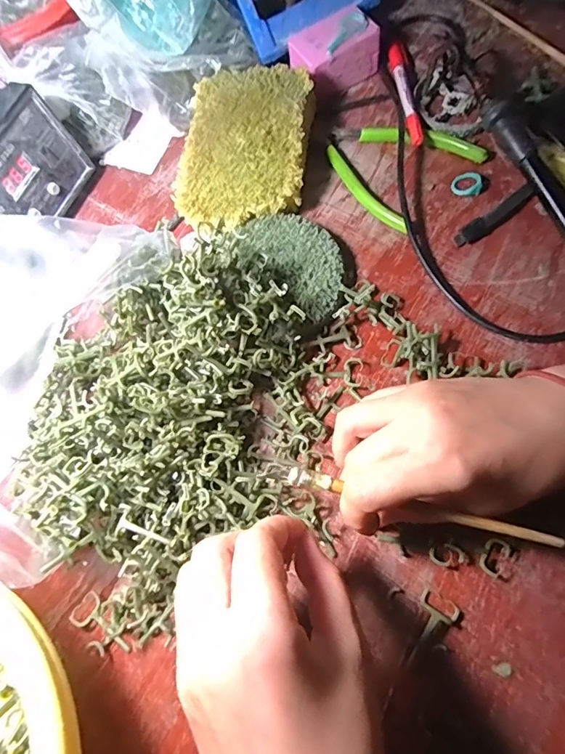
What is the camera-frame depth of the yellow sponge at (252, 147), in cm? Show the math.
Edge pixels: (232, 70), (232, 229)
True size across the view ≈ 12.7 cm
Size in pixels = 229 − 70 = 159 px
Focal length ≈ 450 px
Distance = focal length × true size / size in pixels = 450 × 12.7 / 159 = 35.9 cm
